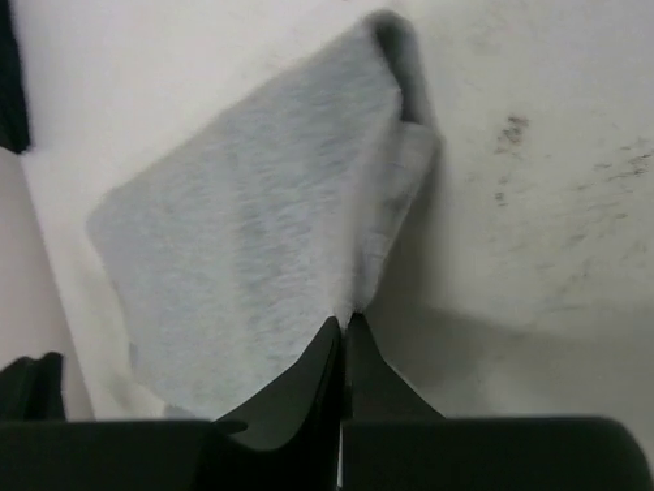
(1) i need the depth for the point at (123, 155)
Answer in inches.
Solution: 15.0 in
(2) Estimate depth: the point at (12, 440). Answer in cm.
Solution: 3.5 cm
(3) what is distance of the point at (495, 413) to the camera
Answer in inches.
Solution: 6.2 in
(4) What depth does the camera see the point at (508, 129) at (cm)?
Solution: 13.3 cm
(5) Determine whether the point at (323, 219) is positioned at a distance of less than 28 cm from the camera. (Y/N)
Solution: Y
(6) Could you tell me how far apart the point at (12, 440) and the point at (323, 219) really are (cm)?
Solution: 16.7 cm
